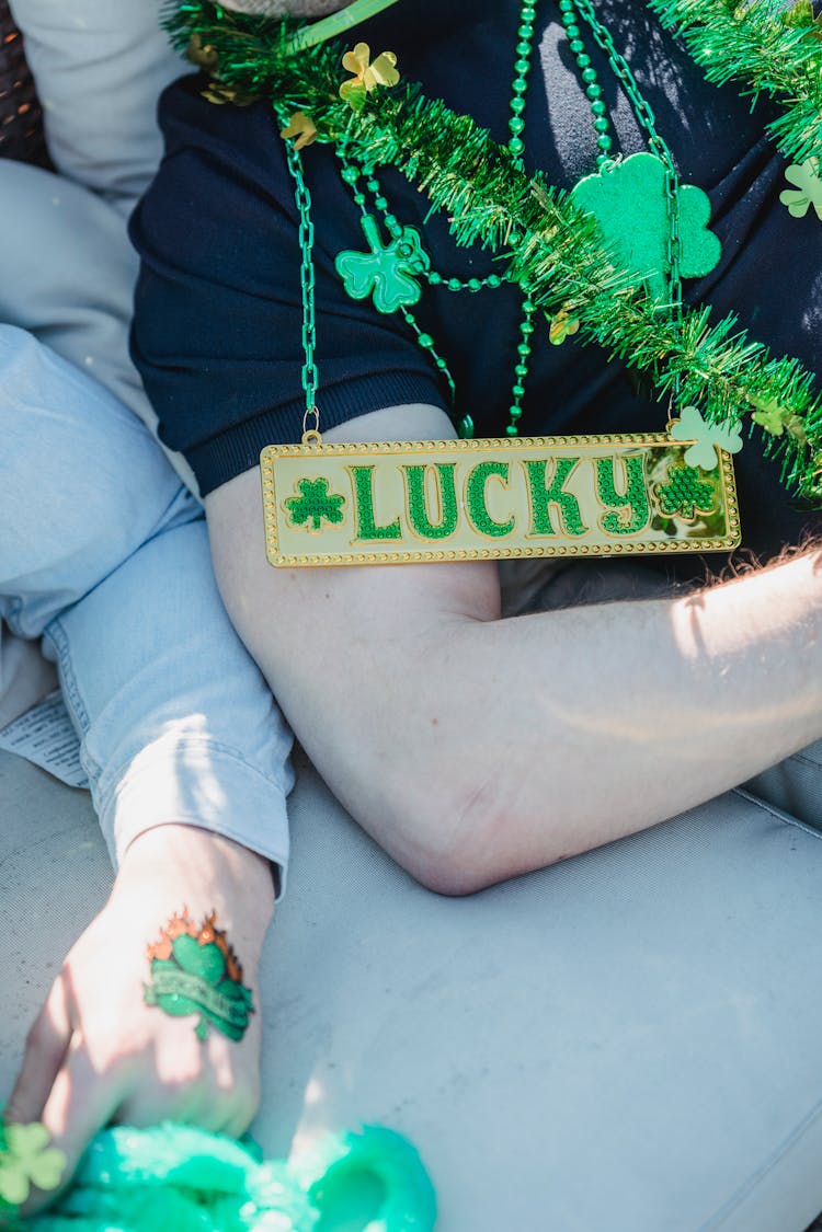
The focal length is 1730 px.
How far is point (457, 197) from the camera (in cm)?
86.5
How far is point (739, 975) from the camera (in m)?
0.802
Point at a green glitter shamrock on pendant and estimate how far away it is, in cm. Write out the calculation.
Position in the image: (650, 220)
Opposite edges: (588, 175), (709, 273)
Apparent size = √((709 - 588)² + (273 - 175)²) = 156 px
Actual size ≈ 7.9 cm
Distance = focal length × actual size / apparent size = 1730 × 7.9 / 156 = 87.6 cm
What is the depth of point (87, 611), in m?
0.955
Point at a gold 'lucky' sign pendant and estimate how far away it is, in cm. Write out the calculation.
Position in the image: (493, 499)
Opposite edges: (264, 503), (733, 495)
Apparent size = √((733 - 264)² + (503 - 495)²) = 469 px
Actual size ≈ 23.8 cm
Distance = focal length × actual size / apparent size = 1730 × 23.8 / 469 = 87.8 cm
